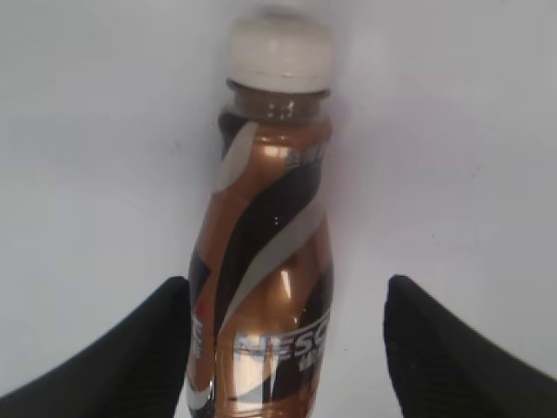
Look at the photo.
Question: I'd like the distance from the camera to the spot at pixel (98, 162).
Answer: 0.182 m.

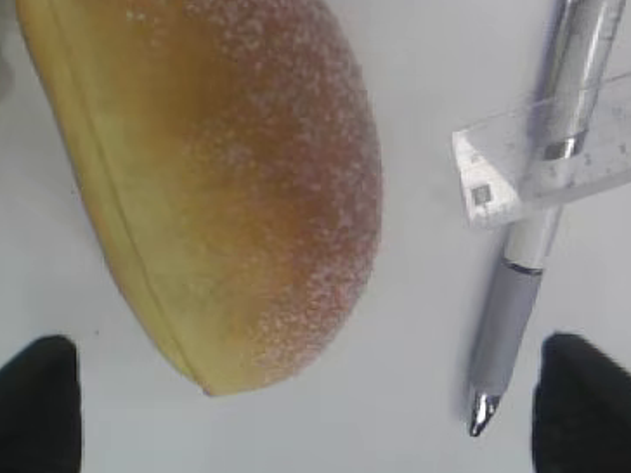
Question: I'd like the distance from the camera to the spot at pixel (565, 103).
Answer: 0.224 m.

